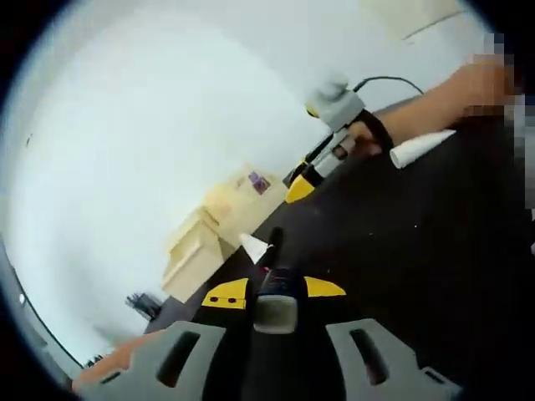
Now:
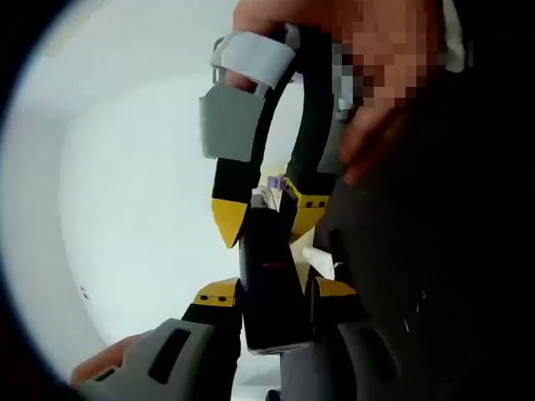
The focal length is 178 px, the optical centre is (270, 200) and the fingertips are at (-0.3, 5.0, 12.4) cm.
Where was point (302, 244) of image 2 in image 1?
[240, 230]
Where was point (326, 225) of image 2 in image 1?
[273, 222]
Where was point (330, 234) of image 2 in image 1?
[274, 229]
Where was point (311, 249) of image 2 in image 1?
[248, 236]
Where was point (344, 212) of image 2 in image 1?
[296, 217]
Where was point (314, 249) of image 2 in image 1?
[251, 236]
